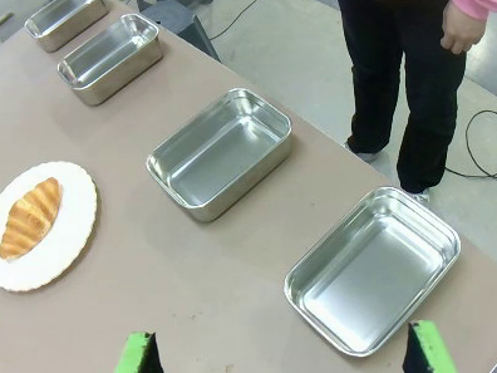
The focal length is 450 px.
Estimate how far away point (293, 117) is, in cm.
65.8
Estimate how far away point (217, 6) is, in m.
2.269
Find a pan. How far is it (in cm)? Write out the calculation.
Position in the image: (324, 305)
Edge pixels: (332, 228), (415, 311)
Apparent size = √((415 - 332)² + (311 - 228)²) = 117 px
True size ≈ 13.0 cm
Depth = focal length × true size / apparent size = 450 × 13.0 / 117 = 50.0 cm
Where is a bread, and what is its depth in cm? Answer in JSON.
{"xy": [30, 219], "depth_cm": 62.3}
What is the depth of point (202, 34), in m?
1.643
